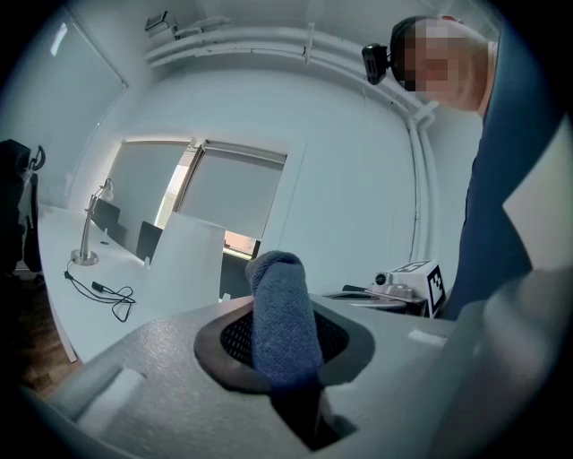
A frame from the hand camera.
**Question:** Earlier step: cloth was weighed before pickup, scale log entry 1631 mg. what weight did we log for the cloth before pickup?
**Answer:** 1631 mg

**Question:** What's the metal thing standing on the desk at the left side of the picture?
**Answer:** A desk lamp

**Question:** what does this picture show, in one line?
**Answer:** A wide-angle wrist-camera style shot of a rolled blue-grey cloth close to the camera in a white office-like room, with a person at the right.

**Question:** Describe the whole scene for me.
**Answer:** A fisheye view of a white room with pipes running along the top of the wall and windows with grey blinds. A rolled blue-grey cloth sits up close in front of the camera, with a white desk holding a metal lamp and a black cable on the left. On the right, a person in dark blue with a blurred face and a black device on their head leans into view, near a white box with a black-and-white marker.

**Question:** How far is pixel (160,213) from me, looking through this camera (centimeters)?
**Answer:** The range from the camera to pixel (160,213) is 85.7 centimetres.

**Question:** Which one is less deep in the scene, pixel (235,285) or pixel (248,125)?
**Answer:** Between pixel (248,125) and pixel (235,285), the nearer to the camera turns out to be pixel (235,285).

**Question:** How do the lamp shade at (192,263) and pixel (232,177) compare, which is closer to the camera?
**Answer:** Comparing how far the lamp shade at (192,263) and pixel (232,177) are from the camera, the nearer is the lamp shade at (192,263).

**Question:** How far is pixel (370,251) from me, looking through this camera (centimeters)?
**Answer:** In this image, the depth of pixel (370,251) is roughly 79.0 centimetres.

